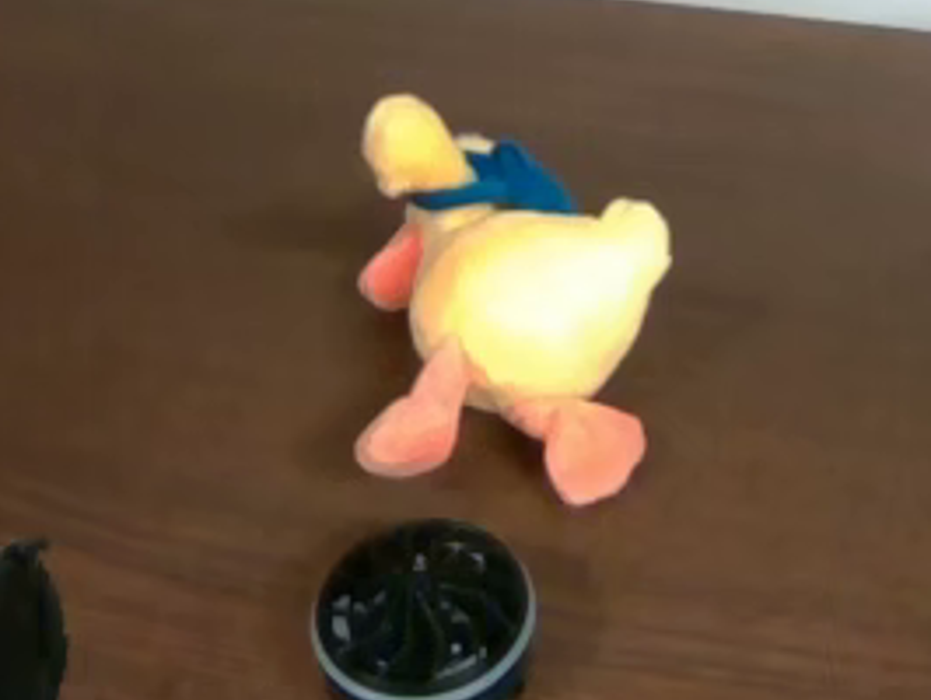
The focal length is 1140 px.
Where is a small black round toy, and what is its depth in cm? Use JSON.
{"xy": [425, 617], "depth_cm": 25.9}
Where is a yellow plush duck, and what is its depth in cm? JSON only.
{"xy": [516, 278], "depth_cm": 32.3}
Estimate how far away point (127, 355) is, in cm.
37.1
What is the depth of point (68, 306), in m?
0.39
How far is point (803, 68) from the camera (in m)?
0.56
